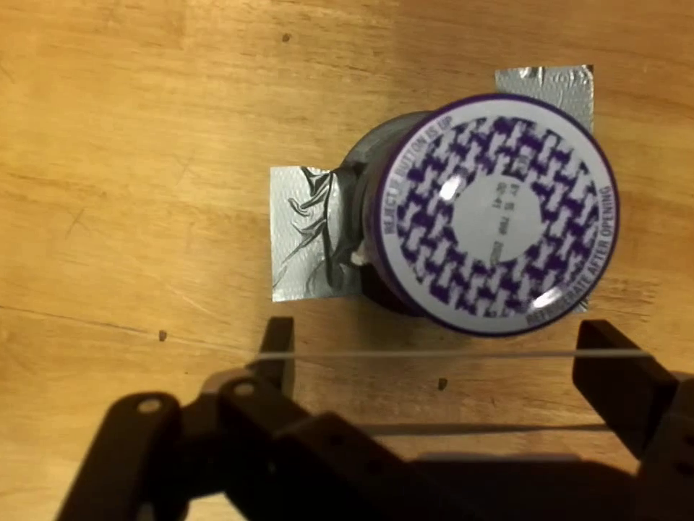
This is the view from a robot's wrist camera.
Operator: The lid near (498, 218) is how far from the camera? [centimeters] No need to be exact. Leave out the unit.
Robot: 14
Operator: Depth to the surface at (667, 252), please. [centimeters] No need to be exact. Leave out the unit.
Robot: 28
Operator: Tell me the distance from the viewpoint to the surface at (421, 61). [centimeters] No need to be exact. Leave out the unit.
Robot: 27
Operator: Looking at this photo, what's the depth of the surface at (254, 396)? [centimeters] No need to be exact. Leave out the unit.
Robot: 11
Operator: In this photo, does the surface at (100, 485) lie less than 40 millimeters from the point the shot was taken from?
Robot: no
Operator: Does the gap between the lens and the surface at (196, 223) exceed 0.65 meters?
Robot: no
